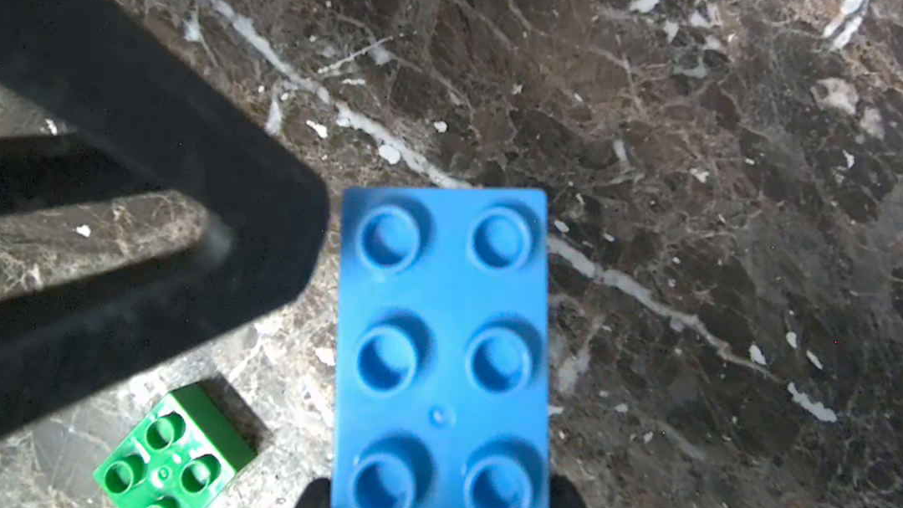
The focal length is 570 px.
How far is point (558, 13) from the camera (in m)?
0.214
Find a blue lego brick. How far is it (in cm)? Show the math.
Location: (441, 467)
Opposite edges: (336, 427), (547, 428)
Span in the image = sqrt((547 - 336)^2 + (428 - 427)^2) = 211 px
Actual span: about 2.9 cm
Depth = focal length * actual span / span in the image = 570 * 2.9 / 211 = 7.8 cm
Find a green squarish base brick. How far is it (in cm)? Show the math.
Location: (184, 453)
Opposite edges: (133, 429), (210, 502)
Span in the image = sqrt((210 - 133)^2 + (502 - 429)^2) = 106 px
Actual span: about 3.1 cm
Depth = focal length * actual span / span in the image = 570 * 3.1 / 106 = 16.7 cm
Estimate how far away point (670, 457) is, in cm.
18.7
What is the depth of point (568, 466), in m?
0.186
